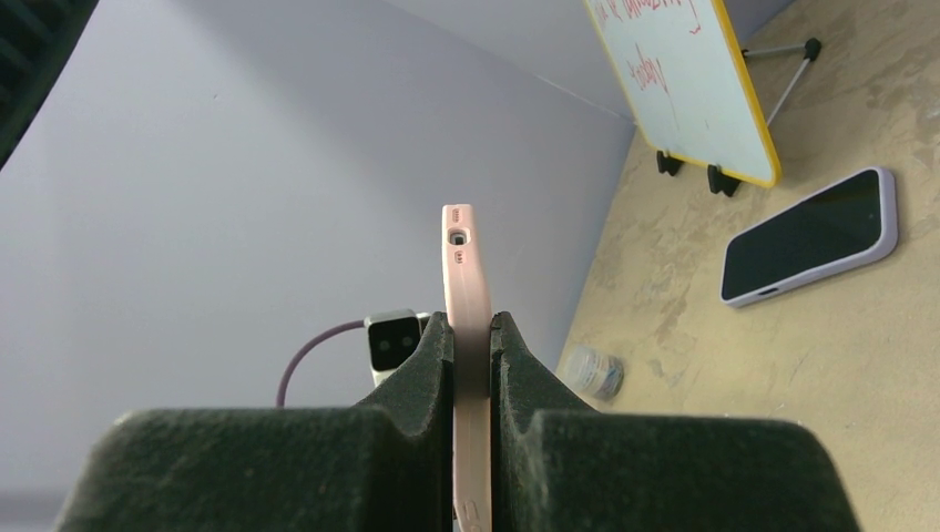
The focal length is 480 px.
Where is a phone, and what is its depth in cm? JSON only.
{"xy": [830, 235], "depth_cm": 35.3}
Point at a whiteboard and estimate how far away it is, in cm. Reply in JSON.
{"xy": [671, 43], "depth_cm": 45.9}
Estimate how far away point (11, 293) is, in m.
0.69
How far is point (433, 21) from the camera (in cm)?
85.7
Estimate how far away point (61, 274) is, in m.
0.70
